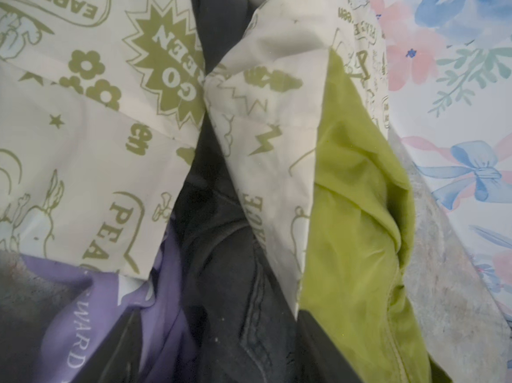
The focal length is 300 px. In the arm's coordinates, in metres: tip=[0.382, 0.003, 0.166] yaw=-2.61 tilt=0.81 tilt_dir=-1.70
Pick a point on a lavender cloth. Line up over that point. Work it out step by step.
Lavender cloth: at (81, 325)
Where the gripper would land: (141, 281)
Offset right in the image ≈ -0.025 m
Offset up in the image ≈ -0.019 m
Image right, in the arm's axes = (cos(yaw), sin(yaw)) = (cos(-2.61), sin(-2.61)) = (-0.862, -0.507)
Image up, in the arm's axes = (-sin(yaw), cos(yaw)) = (0.507, -0.862)
Move = offset right × image right + offset up × image up = -0.025 × (-0.862, -0.507) + (-0.019) × (0.507, -0.862) = (0.012, 0.029) m
Target = tip + move = (0.382, 0.003) + (0.012, 0.029) = (0.394, 0.032) m
Length of the move = √(0.012² + 0.029²) = 0.031 m
Lined up before moving (within 0.02 m)? 0.031 ≥ 0.02, so no
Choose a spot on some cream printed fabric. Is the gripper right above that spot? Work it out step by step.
Cream printed fabric: at (78, 4)
Where the gripper would land: (141, 281)
Offset right in the image ≈ -0.036 m
Offset up in the image ≈ 0.136 m
Image right, in the arm's axes = (cos(yaw), sin(yaw)) = (cos(-2.61), sin(-2.61)) = (-0.862, -0.507)
Image up, in the arm's axes = (-sin(yaw), cos(yaw)) = (0.507, -0.862)
Move = offset right × image right + offset up × image up = -0.036 × (-0.862, -0.507) + 0.136 × (0.507, -0.862) = (0.100, -0.099) m
Target = tip + move = (0.382, 0.003) + (0.100, -0.099) = (0.482, -0.096) m
Length of the move = √(0.100² + (-0.099)²) = 0.141 m
Lined up (within 0.02 m)? 0.141 ≥ 0.02, so no
